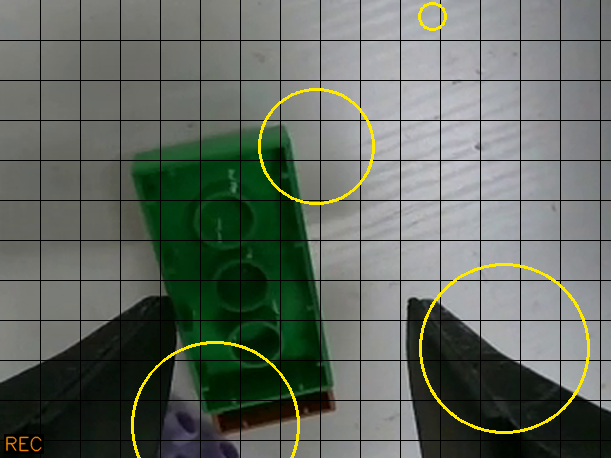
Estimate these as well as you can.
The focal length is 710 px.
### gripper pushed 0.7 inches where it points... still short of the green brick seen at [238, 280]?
nope

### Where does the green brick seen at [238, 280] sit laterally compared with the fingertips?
left: 0.4 inches

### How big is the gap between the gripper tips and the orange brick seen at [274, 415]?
~1.8 inches

